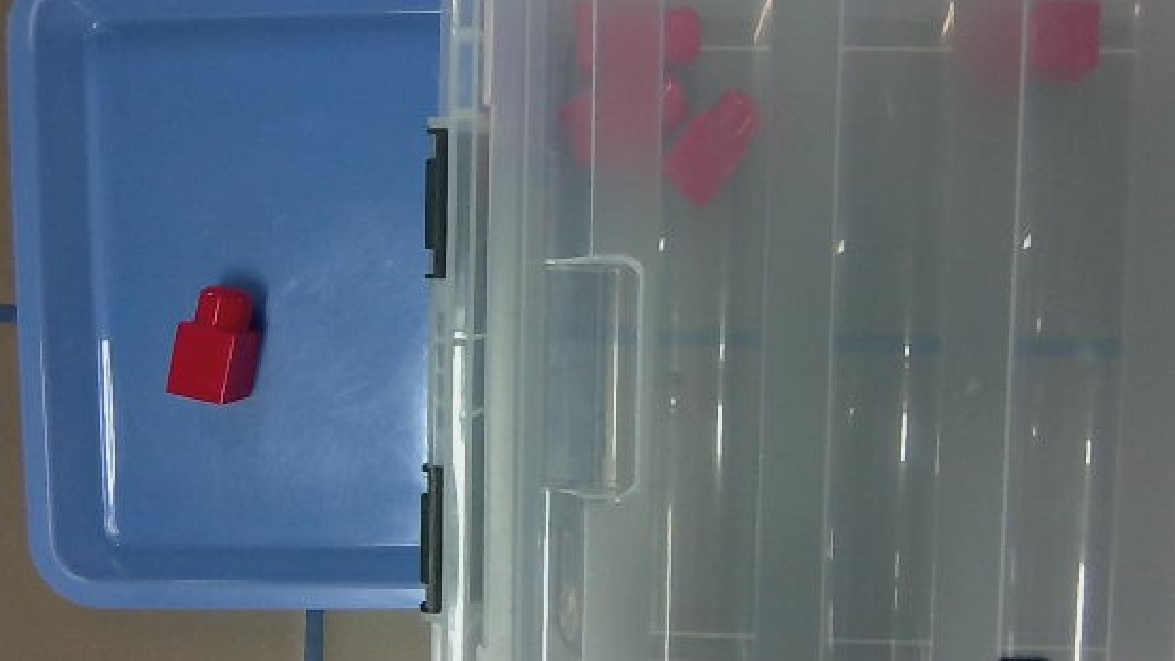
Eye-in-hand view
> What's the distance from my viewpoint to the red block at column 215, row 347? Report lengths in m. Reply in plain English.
The range from the camera to the red block at column 215, row 347 is 0.491 m.
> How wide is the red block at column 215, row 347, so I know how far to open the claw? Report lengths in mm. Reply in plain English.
The red block at column 215, row 347 is roughly 42 mm across.
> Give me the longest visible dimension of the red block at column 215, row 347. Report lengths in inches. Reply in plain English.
Taking its longest dimension, the red block at column 215, row 347 measures about 2.4 in.
